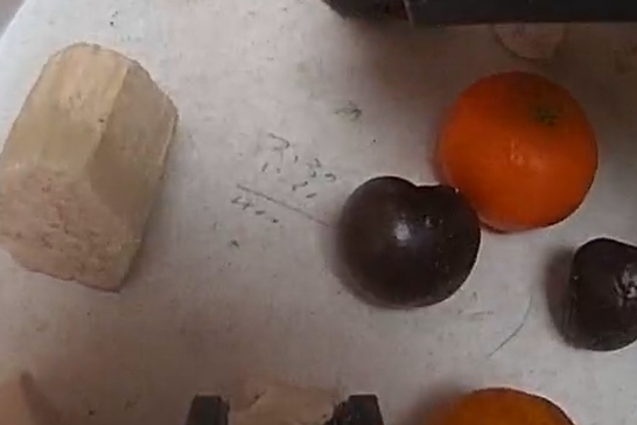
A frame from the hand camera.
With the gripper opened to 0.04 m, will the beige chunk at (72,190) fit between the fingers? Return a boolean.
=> true
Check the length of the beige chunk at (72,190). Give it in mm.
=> 43 mm
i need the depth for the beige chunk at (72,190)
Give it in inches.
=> 4.5 in
